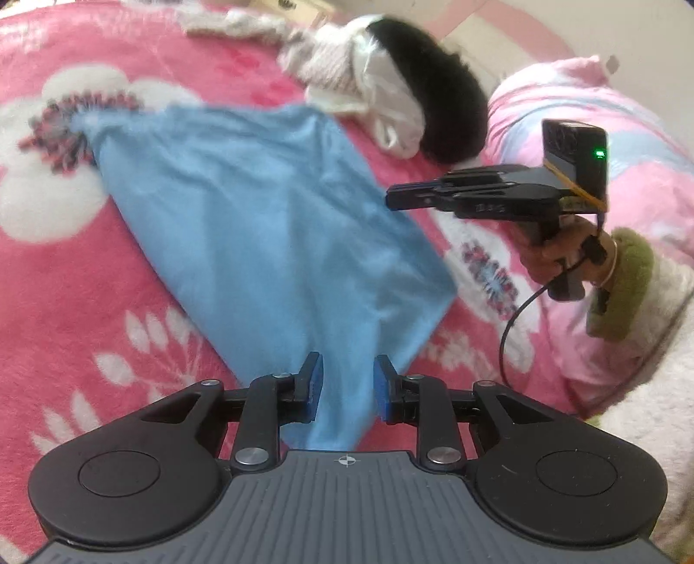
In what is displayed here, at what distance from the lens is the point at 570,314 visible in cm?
41.3

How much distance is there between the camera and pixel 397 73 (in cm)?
42.6

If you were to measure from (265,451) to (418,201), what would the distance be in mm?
240

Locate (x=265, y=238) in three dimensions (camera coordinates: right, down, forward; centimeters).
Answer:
(-5.5, -2.8, 20.1)

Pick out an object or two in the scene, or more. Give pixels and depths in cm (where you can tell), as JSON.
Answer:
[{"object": "blue garment", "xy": [260, 208], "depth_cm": 21.2}, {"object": "pink blanket", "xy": [65, 303]}]

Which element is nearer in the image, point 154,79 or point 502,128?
point 154,79

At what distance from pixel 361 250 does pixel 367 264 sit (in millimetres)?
12

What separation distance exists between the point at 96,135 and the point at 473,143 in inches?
22.63

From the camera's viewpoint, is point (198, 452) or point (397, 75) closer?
point (198, 452)

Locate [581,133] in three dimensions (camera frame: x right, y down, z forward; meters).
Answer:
(0.177, -0.115, 0.186)

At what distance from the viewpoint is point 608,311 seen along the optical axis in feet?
0.910

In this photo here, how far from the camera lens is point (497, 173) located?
0.857 feet

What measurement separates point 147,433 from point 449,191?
253 millimetres

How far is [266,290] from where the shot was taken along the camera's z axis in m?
0.185

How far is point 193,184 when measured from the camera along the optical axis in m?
0.196

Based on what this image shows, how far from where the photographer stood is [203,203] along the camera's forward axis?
191 mm

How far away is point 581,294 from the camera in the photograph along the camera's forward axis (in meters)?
0.271

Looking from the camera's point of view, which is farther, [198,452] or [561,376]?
[561,376]
